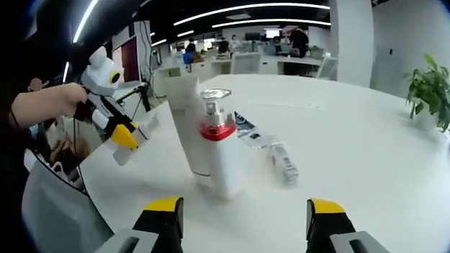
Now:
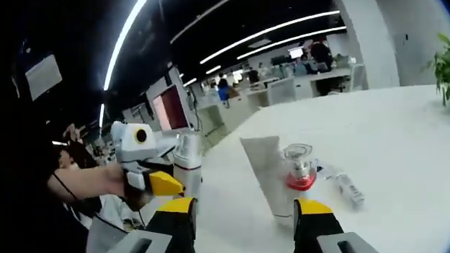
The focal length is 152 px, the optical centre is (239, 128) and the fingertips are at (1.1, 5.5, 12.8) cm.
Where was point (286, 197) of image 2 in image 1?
[202, 149]
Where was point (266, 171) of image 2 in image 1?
[183, 118]
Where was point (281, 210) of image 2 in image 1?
[200, 167]
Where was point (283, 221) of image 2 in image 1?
[202, 181]
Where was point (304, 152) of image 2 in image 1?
[221, 95]
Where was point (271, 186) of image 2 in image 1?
[188, 136]
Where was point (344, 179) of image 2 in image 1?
[279, 149]
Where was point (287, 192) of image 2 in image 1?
[202, 143]
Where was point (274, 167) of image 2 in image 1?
[192, 113]
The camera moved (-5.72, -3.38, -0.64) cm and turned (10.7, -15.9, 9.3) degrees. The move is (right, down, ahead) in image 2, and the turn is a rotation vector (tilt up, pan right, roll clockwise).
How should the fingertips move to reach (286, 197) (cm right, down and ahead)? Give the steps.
Match in image 1: (202, 149)
Lens distortion: too large to triangulate
Depth ≈ 20.8 cm
Right of the camera ≈ 7.1 cm
Down from the camera ≈ 10.4 cm
Offset = (right, down, depth) − fingertips = (7.1, 10.4, 20.8) − (1.1, 5.5, 12.8) = (6.0, 4.9, 8.0) cm
Between the fingers? no
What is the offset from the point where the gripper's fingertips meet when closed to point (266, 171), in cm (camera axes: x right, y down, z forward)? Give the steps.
Match in image 1: (183, 118)
Lens distortion: too large to triangulate
Depth ≈ 21.2 cm
Right of the camera ≈ 3.8 cm
Down from the camera ≈ 6.2 cm
Offset = (right, down, depth) − fingertips = (3.8, 6.2, 21.2) − (1.1, 5.5, 12.8) = (2.7, 0.7, 8.4) cm
Between the fingers? no
